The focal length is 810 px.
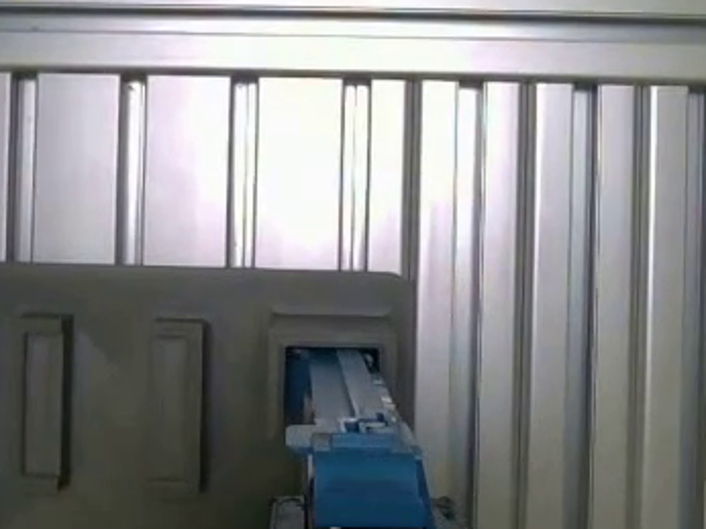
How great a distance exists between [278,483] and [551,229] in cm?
12.7

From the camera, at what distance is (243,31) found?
274mm

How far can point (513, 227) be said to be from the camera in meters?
0.282

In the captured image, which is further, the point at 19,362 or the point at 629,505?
the point at 629,505

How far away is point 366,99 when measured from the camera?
0.913ft

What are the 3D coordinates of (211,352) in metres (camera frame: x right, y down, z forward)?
(-0.048, 0.029, 0.270)

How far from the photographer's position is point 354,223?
27.9 centimetres

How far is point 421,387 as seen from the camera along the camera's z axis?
283 mm

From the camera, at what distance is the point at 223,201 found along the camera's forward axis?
0.276 meters

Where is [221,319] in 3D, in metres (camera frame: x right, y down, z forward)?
(-0.044, 0.018, 0.269)

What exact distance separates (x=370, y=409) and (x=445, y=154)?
0.459 feet

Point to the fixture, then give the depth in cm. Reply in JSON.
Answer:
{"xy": [98, 325], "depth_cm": 26.8}

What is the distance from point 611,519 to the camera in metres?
0.288

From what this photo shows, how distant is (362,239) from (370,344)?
4.1cm

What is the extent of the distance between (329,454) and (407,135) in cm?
16.9

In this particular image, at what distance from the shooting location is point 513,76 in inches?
10.96

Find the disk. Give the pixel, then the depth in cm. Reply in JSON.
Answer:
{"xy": [362, 495], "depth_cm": 12.2}
